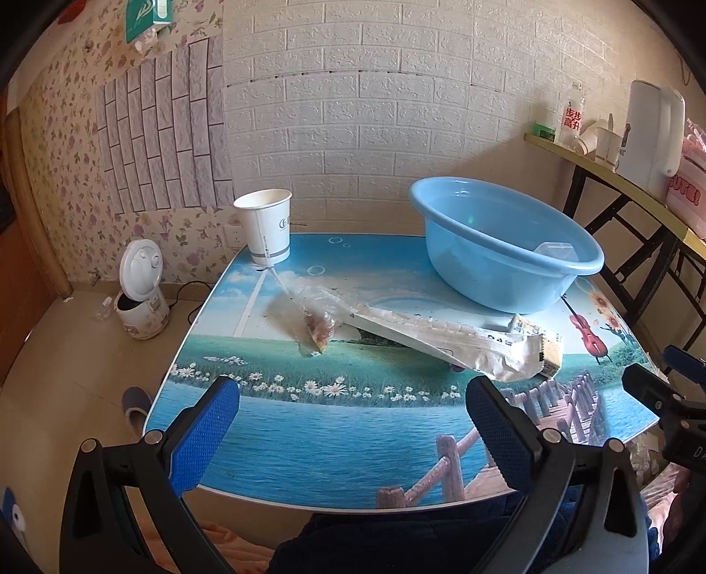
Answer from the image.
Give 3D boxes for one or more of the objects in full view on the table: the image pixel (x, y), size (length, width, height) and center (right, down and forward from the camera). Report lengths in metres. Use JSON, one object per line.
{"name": "white plastic package", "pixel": [501, 356], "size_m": [0.165, 0.041, 0.039], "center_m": [0.073, 0.047, 0.208]}

